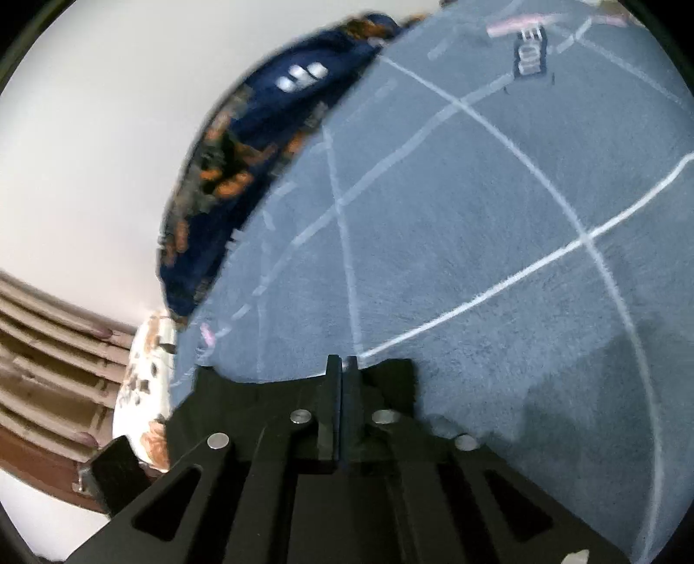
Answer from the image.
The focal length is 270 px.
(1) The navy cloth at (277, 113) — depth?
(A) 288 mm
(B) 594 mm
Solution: (A)
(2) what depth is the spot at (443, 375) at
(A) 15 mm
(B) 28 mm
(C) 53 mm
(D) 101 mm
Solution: (D)
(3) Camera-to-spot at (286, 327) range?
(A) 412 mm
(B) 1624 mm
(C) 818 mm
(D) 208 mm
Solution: (D)
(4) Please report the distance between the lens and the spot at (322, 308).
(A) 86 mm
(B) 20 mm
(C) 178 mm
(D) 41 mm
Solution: (C)
